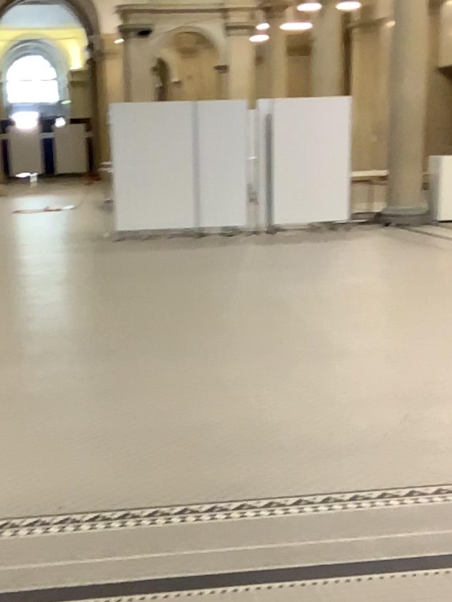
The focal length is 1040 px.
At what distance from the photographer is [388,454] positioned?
4.76m

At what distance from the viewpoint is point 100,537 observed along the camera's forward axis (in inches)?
156

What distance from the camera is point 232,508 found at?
4.25 meters

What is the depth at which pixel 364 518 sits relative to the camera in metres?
4.16
